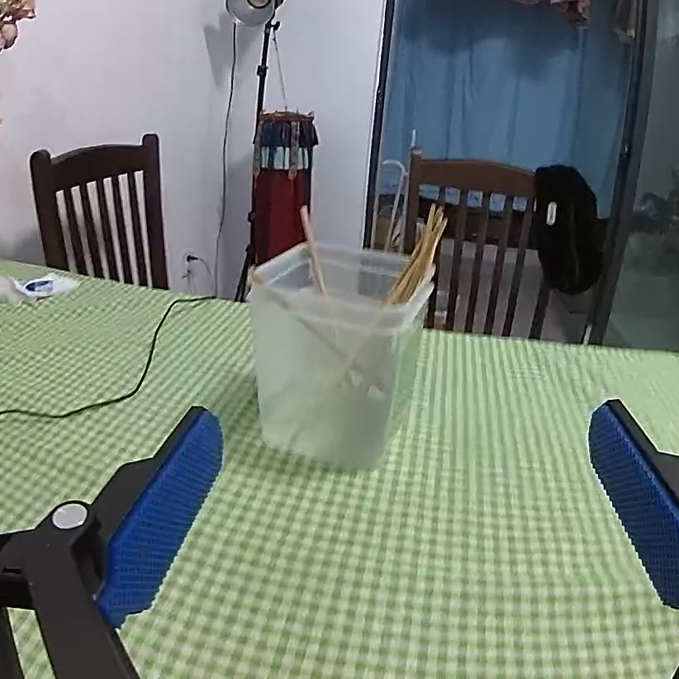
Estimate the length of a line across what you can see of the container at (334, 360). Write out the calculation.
True size ≈ 22.3 cm
Edges: (315, 459), (346, 248)
Size in pixels = √((346 − 315)² + (459 − 248)²) = 213 px
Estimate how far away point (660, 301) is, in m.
2.197
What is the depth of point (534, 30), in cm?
284.1
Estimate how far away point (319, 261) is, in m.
0.542
